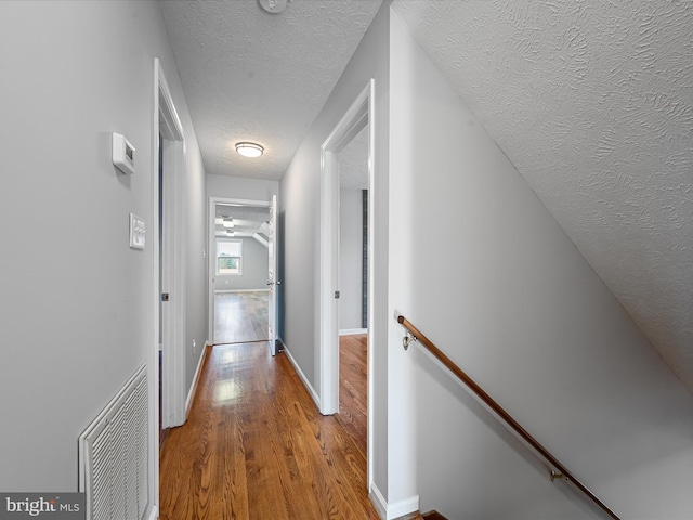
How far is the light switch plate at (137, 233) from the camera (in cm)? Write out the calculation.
Edge pixels: (137, 216), (137, 249)
Real size ~ 13.1 cm
Size in pixels = 249 - 216 = 33 px
Focal length ~ 290 px
Depth = focal length * real size / size in pixels = 290 * 13.1 / 33 = 115.1 cm
